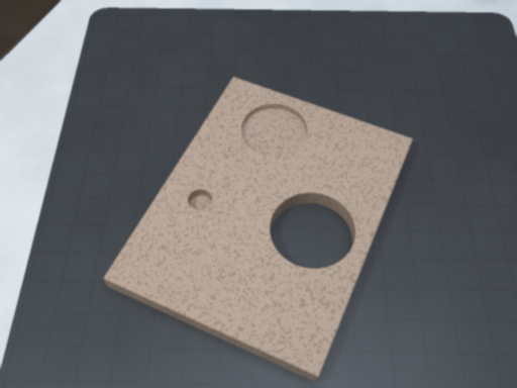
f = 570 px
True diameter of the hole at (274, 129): 1.5 in
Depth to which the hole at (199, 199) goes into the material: 0.3 in
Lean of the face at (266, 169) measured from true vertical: 90°
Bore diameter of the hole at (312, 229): 1.8 in
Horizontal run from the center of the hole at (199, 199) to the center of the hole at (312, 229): 2.5 in
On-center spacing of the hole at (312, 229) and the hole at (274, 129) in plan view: 2.7 in
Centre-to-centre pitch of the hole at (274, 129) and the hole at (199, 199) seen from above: 2.5 in
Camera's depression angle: 59°
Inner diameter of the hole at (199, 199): 0.5 in
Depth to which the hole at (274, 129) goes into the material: 0.2 in
